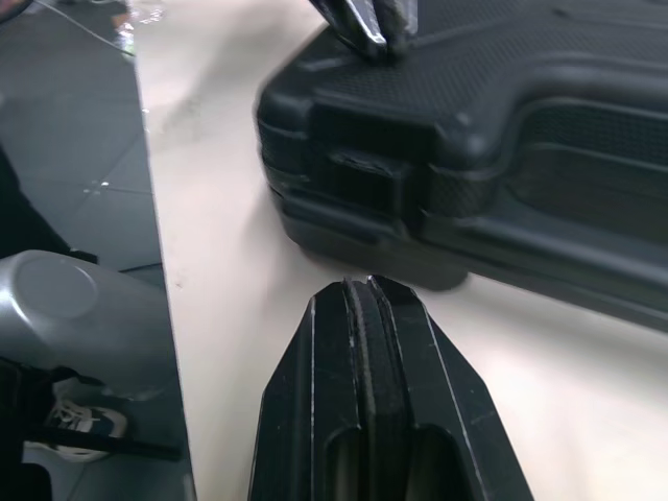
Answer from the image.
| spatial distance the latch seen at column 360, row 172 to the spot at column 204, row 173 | 10 cm |
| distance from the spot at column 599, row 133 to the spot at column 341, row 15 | 8 cm |
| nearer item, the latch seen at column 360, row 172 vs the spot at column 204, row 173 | The latch seen at column 360, row 172 |
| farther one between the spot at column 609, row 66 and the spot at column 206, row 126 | The spot at column 206, row 126 |
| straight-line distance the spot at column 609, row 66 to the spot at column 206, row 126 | 18 cm |
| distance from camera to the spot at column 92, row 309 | 32 cm |
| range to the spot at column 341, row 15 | 12 cm |
